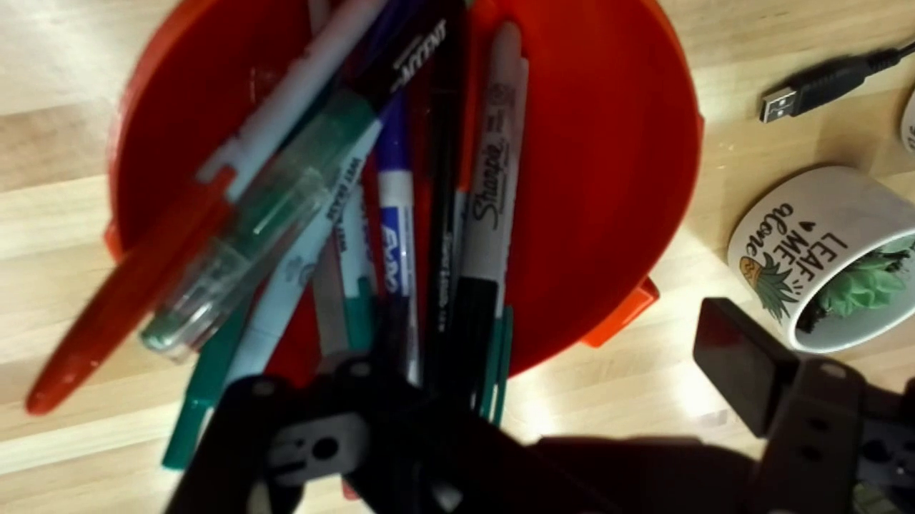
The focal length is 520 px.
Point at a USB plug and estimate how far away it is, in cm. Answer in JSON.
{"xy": [804, 93], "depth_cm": 21.5}
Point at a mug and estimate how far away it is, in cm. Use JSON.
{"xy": [608, 178], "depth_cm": 16.2}
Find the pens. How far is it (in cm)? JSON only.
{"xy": [401, 249], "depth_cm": 14.9}
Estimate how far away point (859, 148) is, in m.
0.254
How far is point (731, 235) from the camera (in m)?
0.277
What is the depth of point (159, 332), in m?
0.117
